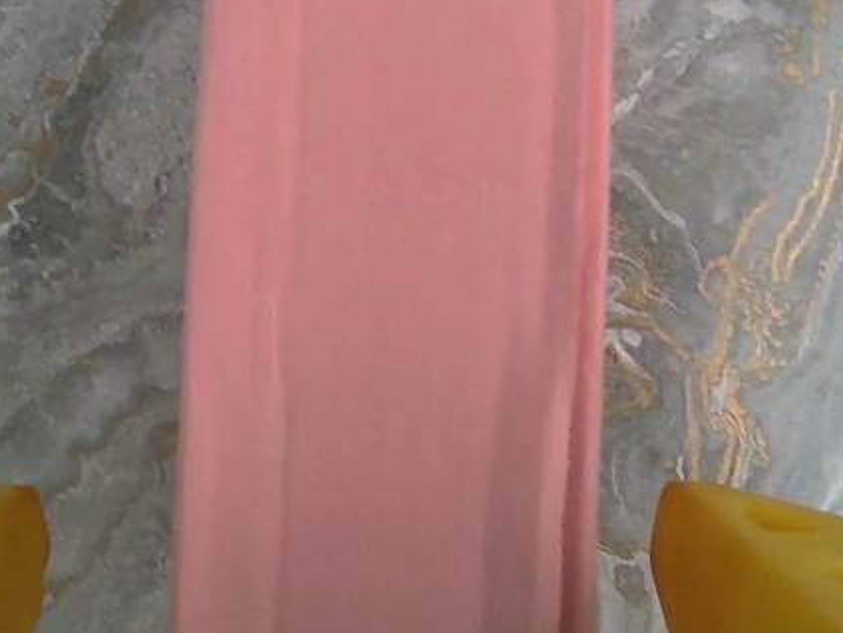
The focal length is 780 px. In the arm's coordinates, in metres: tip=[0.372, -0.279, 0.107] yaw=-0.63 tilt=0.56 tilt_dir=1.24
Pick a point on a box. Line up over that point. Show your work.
Box: at (396, 259)
Going straight down, the gripper lands at: (346, 532)
Error right in the picture ~ 0.008 m
Error up in the picture ~ 0.032 m
Picture right, in the arm's axes = (cos(yaw), sin(yaw)) = (cos(-0.63), sin(-0.63)) = (0.808, -0.589)
Picture up, in the arm's axes = (-sin(yaw), cos(yaw)) = (0.589, 0.808)
Move = error right * picture right + error up * picture up = 0.008 * (0.808, -0.589) + 0.032 * (0.589, 0.808) = (0.025, 0.021) m
Goal = tip + move = (0.372, -0.279) + (0.025, 0.021) = (0.397, -0.258) m
Distance to move = sqrt(0.025**2 + 0.021**2) = 0.033 m
Lined up before the move (within 0.02 m)? 0.033 >= 0.02, so no
